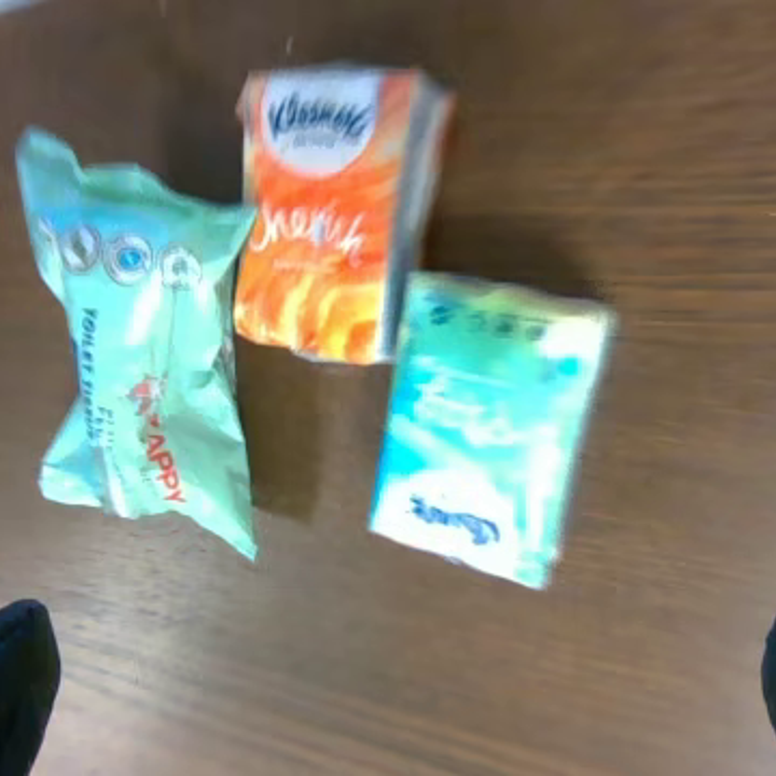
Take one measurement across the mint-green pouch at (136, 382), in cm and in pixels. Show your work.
True span ~ 11.3 cm
Edges: (135, 166), (137, 515)
Apparent span = sqrt((137 - 135)**2 + (515 - 166)**2) = 349 px
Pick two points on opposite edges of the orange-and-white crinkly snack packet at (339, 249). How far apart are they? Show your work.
True span ~ 7.7 cm
Edges: (335, 358), (347, 67)
Apparent span = sqrt((347 - 335)**2 + (358 - 67)**2) = 291 px
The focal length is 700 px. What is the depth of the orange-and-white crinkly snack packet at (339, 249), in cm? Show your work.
Distance from the camera = focal length * true span / apparent span = 700 * 7.7 / 291 = 18.5 cm
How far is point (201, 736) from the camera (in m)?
0.290
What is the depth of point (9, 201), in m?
0.276
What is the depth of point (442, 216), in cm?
20.8
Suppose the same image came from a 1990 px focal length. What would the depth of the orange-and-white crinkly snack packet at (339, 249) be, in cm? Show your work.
Distance from the camera = focal length * true span / apparent span = 1990 * 7.7 / 291 = 52.7 cm
